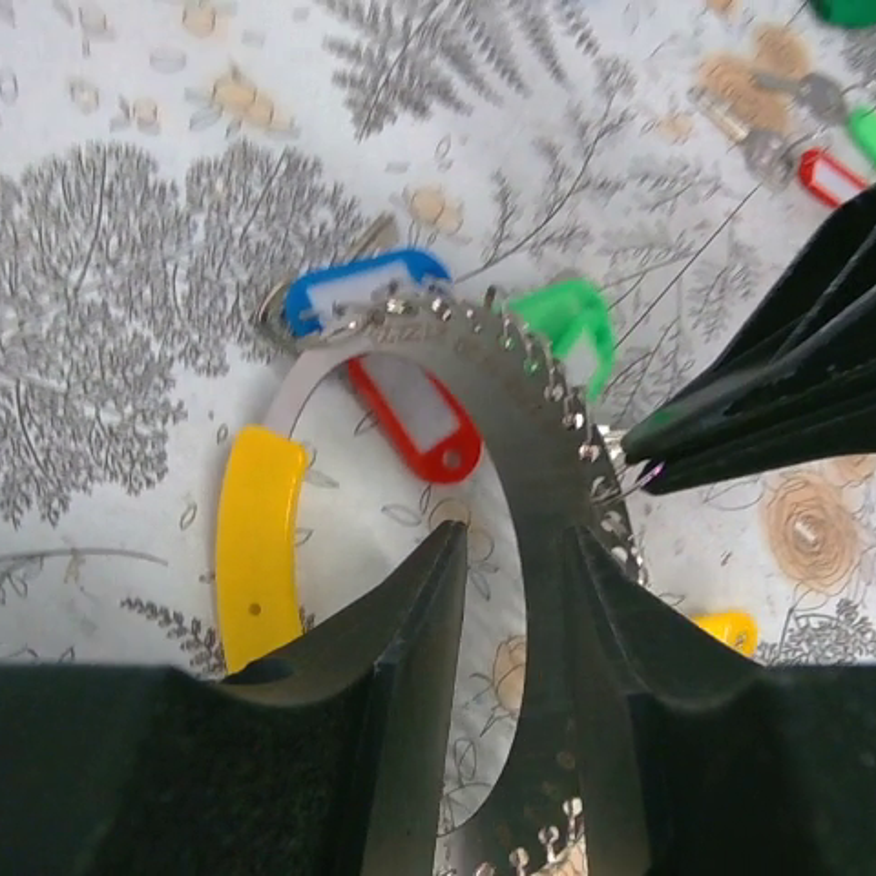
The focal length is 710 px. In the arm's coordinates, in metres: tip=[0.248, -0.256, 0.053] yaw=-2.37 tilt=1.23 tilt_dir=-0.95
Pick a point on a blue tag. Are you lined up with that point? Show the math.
Blue tag: at (344, 283)
Going straight down, the gripper lands at: (447, 564)
Gap right in the picture ~ -0.034 m
Gap up in the picture ~ 0.071 m
Picture right, in the arm's axes = (cos(yaw), sin(yaw)) = (cos(-2.37), sin(-2.37)) = (-0.717, -0.697)
Picture up, in the arm's axes = (-sin(yaw), cos(yaw)) = (0.697, -0.717)
Move = gap right * picture right + gap up * picture up = -0.034 * (-0.717, -0.697) + 0.071 * (0.697, -0.717) = (0.074, -0.027) m
Goal = tip + move = (0.248, -0.256) + (0.074, -0.027) = (0.322, -0.283) m
Length of the move = sqrt(0.074**2 + (-0.027)**2) = 0.079 m
Lined up (within 0.02 m)? 0.079 >= 0.02, so no
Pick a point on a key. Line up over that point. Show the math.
Key: at (765, 150)
Going straight down, the gripper lands at: (447, 564)
Gap right in the picture ~ 0.122 m
Gap up in the picture ~ 0.171 m
Picture right, in the arm's axes = (cos(yaw), sin(yaw)) = (cos(-2.37), sin(-2.37)) = (-0.717, -0.697)
Picture up, in the arm's axes = (-sin(yaw), cos(yaw)) = (0.697, -0.717)
Move = gap right * picture right + gap up * picture up = 0.122 * (-0.717, -0.697) + 0.171 * (0.697, -0.717) = (0.032, -0.208) m
Goal = tip + move = (0.248, -0.256) + (0.032, -0.208) = (0.280, -0.464) m
Length of the move = sqrt(0.032**2 + (-0.208)**2) = 0.210 m
Lined up already (within 0.02 m)? 0.210 >= 0.02, so no
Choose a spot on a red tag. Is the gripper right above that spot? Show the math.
Red tag: at (433, 433)
Going straight down, the gripper lands at: (447, 564)
Gap right in the picture ~ -0.007 m
Gap up in the picture ~ 0.033 m
Picture right, in the arm's axes = (cos(yaw), sin(yaw)) = (cos(-2.37), sin(-2.37)) = (-0.717, -0.697)
Picture up, in the arm's axes = (-sin(yaw), cos(yaw)) = (0.697, -0.717)
Move = gap right * picture right + gap up * picture up = -0.007 * (-0.717, -0.697) + 0.033 * (0.697, -0.717) = (0.028, -0.019) m
Goal = tip + move = (0.248, -0.256) + (0.028, -0.019) = (0.276, -0.275) m
Length of the move = sqrt(0.028**2 + (-0.019)**2) = 0.034 m
Lined up (within 0.02 m)? 0.034 >= 0.02, so no
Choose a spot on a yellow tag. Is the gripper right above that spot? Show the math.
Yellow tag: at (258, 610)
Going straight down, the gripper lands at: (447, 564)
Gap right in the picture ~ -0.045 m
Gap up in the picture ~ -0.015 m
Picture right, in the arm's axes = (cos(yaw), sin(yaw)) = (cos(-2.37), sin(-2.37)) = (-0.717, -0.697)
Picture up, in the arm's axes = (-sin(yaw), cos(yaw)) = (0.697, -0.717)
Move = gap right * picture right + gap up * picture up = -0.045 * (-0.717, -0.697) + (-0.015) * (0.697, -0.717) = (0.022, 0.042) m
Goal = tip + move = (0.248, -0.256) + (0.022, 0.042) = (0.270, -0.214) m
Length of the move = sqrt(0.022**2 + 0.042**2) = 0.047 m
Lined up (within 0.02 m)? 0.047 >= 0.02, so no
